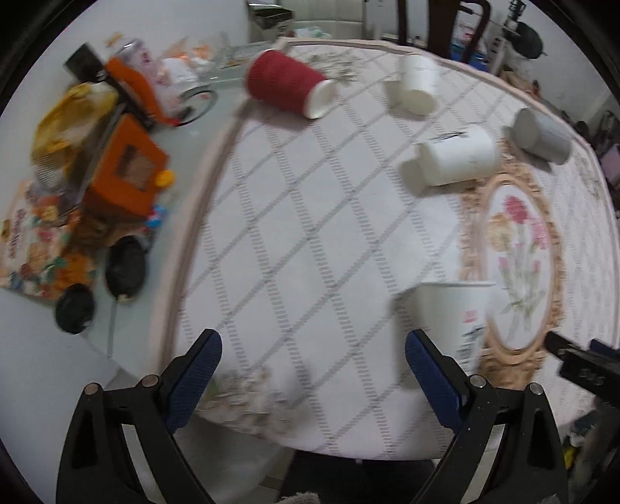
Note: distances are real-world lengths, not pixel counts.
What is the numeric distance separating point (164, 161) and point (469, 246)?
1.300 feet

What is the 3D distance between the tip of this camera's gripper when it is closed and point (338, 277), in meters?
0.090

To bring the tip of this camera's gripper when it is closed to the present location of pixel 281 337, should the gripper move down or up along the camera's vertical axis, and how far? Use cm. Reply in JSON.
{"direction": "down", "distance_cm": 3.7}

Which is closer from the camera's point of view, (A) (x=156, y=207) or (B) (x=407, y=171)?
(B) (x=407, y=171)

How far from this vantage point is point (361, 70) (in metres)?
0.282

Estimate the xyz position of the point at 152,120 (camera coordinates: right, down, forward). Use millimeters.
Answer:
(-275, -240, 292)

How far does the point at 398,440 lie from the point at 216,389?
0.624 feet

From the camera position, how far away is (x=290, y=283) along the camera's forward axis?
0.717 ft

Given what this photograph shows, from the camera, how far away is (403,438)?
0.559 feet

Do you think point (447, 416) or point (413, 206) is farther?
point (413, 206)

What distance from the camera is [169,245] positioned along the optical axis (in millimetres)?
248

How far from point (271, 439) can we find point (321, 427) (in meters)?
0.054

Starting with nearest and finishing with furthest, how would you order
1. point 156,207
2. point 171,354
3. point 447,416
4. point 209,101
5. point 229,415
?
point 447,416
point 229,415
point 171,354
point 156,207
point 209,101

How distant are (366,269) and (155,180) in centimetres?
28.9

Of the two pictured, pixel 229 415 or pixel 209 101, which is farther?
pixel 209 101

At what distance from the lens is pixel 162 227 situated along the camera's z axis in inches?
10.07

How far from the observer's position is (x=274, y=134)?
262mm

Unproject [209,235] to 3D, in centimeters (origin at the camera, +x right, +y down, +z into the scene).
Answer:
(-10.9, -2.4, 24.0)

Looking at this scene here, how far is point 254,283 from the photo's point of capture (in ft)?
0.729

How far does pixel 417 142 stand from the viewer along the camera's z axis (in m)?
0.239

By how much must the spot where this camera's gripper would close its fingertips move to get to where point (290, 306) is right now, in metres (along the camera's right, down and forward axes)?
(-0.018, 0.009, 0.083)

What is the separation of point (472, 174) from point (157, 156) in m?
0.385

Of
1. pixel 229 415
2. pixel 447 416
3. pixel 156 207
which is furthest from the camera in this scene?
pixel 156 207

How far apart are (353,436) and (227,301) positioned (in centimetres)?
18.3

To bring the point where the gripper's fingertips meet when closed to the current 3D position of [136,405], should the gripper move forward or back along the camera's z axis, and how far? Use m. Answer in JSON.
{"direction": "back", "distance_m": 0.082}

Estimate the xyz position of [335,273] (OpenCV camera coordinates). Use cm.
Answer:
(2.3, 1.4, 21.6)

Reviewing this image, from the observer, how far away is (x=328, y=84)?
22.3cm
